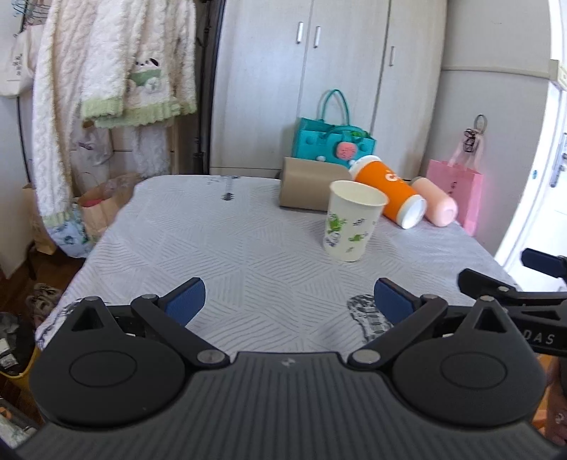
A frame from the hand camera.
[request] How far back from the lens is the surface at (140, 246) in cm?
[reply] The camera is 26.9 cm from the surface at (140, 246).
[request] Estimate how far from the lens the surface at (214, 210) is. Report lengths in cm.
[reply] It's roughly 36.8 cm from the lens.
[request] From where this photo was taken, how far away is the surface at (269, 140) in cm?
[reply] 107.8 cm.
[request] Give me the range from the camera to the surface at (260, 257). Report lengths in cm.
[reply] About 29.1 cm from the camera.
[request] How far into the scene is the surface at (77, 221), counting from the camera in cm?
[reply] About 83.0 cm from the camera.
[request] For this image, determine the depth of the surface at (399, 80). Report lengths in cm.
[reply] About 103.4 cm.
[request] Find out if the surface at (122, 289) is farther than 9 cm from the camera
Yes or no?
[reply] Yes
